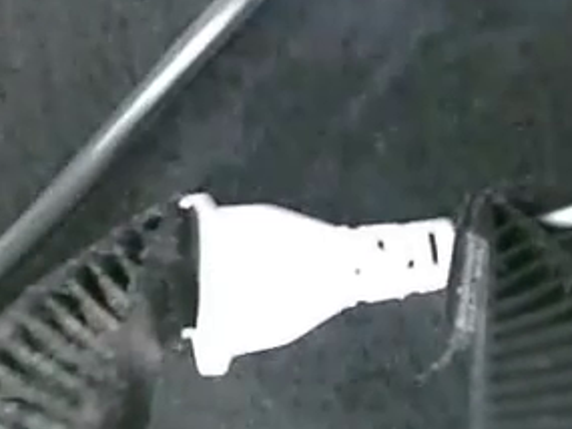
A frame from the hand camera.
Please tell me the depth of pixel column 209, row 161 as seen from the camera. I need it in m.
0.130 m.
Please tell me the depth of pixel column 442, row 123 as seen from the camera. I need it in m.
0.120 m.
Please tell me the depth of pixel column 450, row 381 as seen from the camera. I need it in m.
0.134 m.
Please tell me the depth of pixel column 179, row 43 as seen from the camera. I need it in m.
0.124 m.
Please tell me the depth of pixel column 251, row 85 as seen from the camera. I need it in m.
0.124 m.
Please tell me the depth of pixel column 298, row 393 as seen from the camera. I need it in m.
0.141 m.
